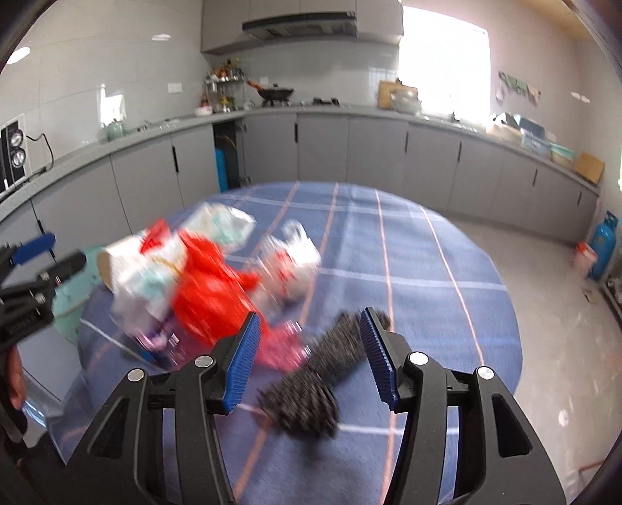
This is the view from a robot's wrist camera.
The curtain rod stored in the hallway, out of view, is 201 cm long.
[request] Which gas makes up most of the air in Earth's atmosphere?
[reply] Nitrogen makes up most of the air in Earth's atmosphere.
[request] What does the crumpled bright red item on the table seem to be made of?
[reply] Thin plastic
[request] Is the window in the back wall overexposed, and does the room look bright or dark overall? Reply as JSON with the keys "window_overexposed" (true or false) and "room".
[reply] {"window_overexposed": true, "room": "bright"}
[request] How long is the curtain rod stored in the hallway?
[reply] The curtain rod in the hallway is 201 cm long.
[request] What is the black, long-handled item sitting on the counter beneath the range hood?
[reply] A frying pan or wok
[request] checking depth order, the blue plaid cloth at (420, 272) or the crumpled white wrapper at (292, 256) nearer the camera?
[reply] the crumpled white wrapper
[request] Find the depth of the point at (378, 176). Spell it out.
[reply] one thousand six hundred ninety-nine millimetres
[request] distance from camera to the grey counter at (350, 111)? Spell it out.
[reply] one thousand four hundred fifty-three millimetres
